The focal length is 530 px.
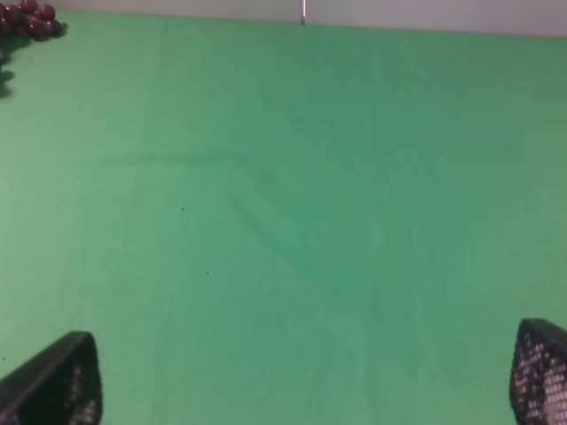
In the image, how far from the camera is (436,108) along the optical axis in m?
0.545

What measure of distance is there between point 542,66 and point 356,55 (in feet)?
0.660

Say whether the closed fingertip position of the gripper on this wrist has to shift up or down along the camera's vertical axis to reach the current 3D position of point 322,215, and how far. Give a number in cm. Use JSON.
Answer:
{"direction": "up", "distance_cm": 3.1}

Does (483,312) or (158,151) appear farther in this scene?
(158,151)

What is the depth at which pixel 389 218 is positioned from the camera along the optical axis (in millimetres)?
449

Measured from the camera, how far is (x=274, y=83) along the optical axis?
0.581 m

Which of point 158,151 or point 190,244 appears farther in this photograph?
point 158,151

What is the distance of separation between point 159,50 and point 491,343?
47.8 centimetres

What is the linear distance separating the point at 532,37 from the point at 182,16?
0.421 metres

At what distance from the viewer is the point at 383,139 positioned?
515mm

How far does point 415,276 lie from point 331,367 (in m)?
0.100

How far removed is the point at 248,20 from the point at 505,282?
0.443 meters

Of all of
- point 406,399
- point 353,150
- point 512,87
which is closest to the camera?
point 406,399

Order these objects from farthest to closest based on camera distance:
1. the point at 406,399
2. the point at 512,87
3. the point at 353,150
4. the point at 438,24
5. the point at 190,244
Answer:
the point at 438,24 > the point at 512,87 > the point at 353,150 > the point at 190,244 > the point at 406,399

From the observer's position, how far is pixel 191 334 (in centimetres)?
38.1

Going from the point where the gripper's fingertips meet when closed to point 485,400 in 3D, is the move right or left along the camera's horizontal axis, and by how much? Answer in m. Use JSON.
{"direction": "right", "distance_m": 0.126}

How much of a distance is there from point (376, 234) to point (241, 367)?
156 mm

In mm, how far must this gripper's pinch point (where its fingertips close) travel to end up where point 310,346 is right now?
260

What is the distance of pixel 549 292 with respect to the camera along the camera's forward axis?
0.396 meters

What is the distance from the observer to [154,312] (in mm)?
394

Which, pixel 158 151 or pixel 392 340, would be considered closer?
pixel 392 340

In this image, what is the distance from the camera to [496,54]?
0.605 m

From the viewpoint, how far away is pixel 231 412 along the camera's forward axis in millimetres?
343

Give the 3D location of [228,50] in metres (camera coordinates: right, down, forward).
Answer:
(-0.062, -0.192, 0.625)

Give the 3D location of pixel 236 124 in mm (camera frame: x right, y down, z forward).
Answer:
(-45, -92, 536)

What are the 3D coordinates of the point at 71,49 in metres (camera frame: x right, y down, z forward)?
(-0.247, -0.196, 0.634)

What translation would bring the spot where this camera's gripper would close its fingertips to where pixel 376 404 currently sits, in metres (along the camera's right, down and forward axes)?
(0.056, 0.090, 0.224)
